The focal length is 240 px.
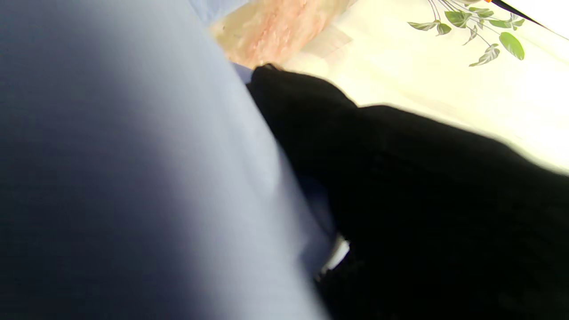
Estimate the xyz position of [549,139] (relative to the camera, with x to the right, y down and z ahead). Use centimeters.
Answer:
(62.1, -4.8, 56.1)

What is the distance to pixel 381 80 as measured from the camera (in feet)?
1.97

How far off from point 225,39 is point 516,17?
1.01 metres

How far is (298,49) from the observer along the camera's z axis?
1.846ft

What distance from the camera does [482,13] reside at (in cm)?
78.3

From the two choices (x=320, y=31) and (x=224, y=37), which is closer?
(x=224, y=37)

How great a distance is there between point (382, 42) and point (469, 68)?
0.24 meters

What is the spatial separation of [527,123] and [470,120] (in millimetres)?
152

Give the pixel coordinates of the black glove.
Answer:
[399,186]

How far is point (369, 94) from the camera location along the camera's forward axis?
1.884 feet

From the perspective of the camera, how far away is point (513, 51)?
0.70 meters

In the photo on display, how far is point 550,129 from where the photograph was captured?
57.8cm

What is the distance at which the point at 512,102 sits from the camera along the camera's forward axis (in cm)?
60.2

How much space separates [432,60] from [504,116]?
8.73 inches

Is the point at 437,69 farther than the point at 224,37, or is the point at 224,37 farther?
the point at 437,69

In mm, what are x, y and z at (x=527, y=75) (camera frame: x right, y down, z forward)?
(669, -234, 661)

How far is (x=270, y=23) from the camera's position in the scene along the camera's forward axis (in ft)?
1.31
